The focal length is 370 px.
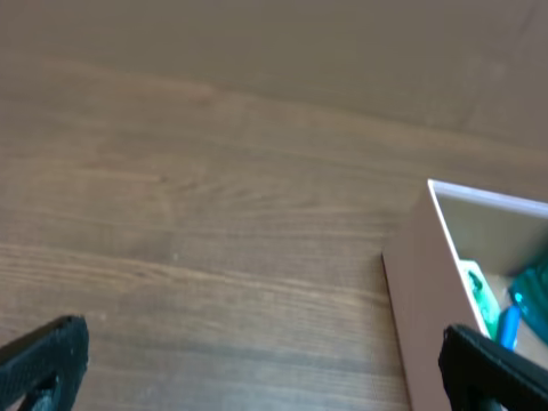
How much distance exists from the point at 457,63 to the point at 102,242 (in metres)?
0.563

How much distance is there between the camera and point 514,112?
2.081ft

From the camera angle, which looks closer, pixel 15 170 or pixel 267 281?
pixel 267 281

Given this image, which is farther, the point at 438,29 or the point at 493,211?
the point at 438,29

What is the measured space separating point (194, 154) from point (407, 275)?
0.280 meters

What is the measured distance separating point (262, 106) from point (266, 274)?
323mm

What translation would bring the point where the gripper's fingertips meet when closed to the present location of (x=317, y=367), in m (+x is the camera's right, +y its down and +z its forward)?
(0.038, 0.094, 0.198)

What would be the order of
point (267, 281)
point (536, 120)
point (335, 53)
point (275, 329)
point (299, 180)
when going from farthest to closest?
point (536, 120)
point (335, 53)
point (299, 180)
point (267, 281)
point (275, 329)

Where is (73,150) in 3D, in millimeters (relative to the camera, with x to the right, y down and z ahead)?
(-231, -64, 418)

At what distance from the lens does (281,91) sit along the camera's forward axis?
610 millimetres

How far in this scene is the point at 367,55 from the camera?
1.868ft

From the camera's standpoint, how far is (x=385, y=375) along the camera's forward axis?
0.300 m

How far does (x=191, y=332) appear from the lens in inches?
11.44

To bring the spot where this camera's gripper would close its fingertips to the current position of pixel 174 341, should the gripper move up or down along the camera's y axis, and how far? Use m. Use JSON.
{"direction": "down", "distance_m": 0.071}

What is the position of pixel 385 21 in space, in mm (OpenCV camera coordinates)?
(160, -265, 535)

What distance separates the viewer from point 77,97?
497 mm

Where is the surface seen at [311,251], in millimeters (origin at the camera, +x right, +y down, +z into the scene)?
(38, 47, 382)

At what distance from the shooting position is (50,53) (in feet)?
1.854

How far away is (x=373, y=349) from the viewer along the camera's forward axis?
315mm

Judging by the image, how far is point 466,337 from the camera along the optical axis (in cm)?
8.6

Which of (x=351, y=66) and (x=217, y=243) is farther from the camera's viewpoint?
(x=351, y=66)

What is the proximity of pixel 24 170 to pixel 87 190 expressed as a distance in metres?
0.072

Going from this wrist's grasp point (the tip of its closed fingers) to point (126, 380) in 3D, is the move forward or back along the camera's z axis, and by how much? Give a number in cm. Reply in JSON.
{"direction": "forward", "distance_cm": 16.0}

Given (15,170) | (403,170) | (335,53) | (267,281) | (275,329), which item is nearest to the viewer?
(275,329)

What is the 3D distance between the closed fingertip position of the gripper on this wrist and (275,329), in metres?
0.225

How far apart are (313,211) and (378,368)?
18.1 cm

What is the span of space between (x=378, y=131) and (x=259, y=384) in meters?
0.448
